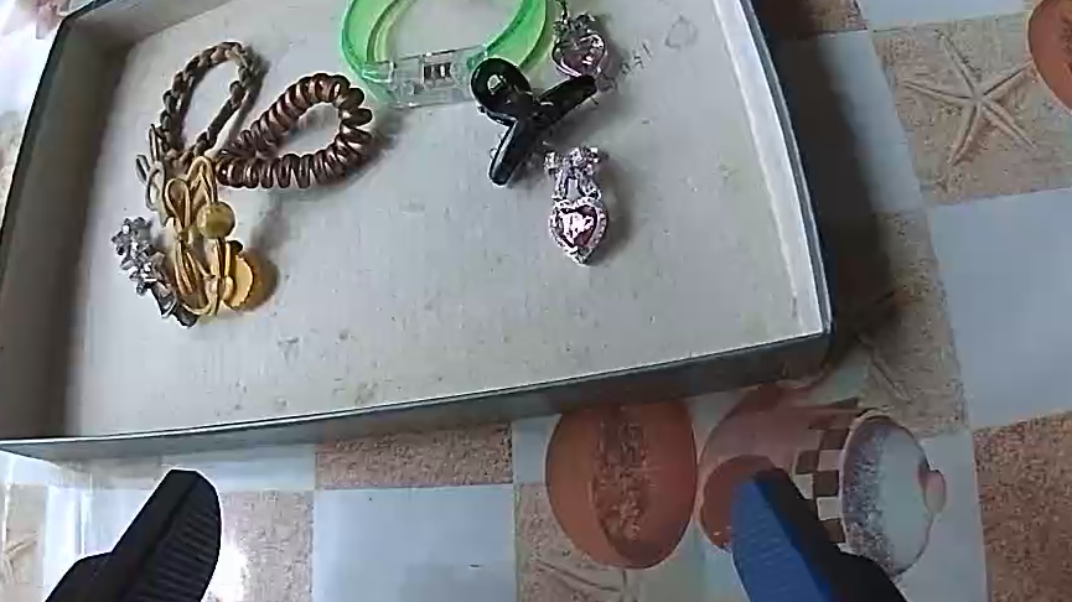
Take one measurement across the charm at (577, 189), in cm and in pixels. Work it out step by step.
Physical size ≈ 3.5 cm
Opposite edges: (575, 148), (582, 263)
Size in the image = √((582 − 575)² + (263 − 148)²) = 115 px
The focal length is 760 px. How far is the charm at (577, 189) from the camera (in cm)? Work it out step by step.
Depth = focal length × physical size / size in the image = 760 × 3.5 / 115 = 23.1 cm
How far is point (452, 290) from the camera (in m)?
0.231
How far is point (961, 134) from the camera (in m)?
0.196
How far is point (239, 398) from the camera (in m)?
0.244
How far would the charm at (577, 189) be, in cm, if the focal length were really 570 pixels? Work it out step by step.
Depth = focal length × physical size / size in the image = 570 × 3.5 / 115 = 17.3 cm
